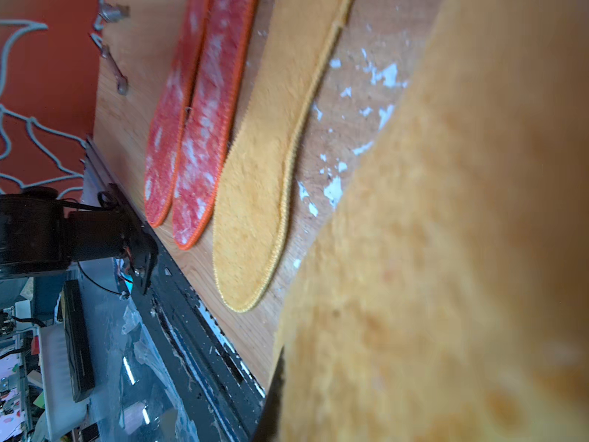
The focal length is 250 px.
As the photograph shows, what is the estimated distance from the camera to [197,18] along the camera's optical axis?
8.60 inches

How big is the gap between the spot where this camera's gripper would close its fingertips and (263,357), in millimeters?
106

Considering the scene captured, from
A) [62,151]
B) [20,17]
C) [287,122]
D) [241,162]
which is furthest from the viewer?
[62,151]

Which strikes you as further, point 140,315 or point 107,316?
point 107,316

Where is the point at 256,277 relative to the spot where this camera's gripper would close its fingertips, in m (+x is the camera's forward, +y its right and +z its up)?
(0.087, -0.030, 0.010)

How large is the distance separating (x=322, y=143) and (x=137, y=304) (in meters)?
0.351

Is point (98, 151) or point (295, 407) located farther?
point (98, 151)

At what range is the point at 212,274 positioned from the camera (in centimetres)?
23.0

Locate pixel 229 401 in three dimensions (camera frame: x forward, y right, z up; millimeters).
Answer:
(219, -56, -145)

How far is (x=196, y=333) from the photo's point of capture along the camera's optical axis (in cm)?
25.6

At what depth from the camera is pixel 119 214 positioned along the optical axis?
0.352m

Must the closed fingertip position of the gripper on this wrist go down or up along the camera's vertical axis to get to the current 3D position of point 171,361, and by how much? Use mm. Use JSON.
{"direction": "down", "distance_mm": 102}

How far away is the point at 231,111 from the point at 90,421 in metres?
0.752

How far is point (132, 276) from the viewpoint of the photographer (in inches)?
13.84

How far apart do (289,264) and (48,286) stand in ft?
2.734

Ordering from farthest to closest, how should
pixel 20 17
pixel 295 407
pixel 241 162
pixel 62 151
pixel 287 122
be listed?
pixel 62 151, pixel 20 17, pixel 241 162, pixel 287 122, pixel 295 407

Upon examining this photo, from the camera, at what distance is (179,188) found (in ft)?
0.819

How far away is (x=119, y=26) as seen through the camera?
0.379 meters

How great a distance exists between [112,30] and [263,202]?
1.481ft

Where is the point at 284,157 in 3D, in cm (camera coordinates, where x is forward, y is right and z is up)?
(16.1, -0.6, 3.9)

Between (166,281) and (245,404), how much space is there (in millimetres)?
164

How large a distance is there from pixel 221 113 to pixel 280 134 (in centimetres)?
7.2

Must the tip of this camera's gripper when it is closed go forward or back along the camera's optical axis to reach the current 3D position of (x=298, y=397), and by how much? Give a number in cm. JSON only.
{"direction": "back", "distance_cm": 2.4}

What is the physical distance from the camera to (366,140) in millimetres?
128

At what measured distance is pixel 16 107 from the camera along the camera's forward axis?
45.6 cm

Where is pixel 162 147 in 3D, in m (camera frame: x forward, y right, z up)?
(0.273, -0.144, 0.076)

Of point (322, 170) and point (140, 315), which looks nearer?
point (322, 170)
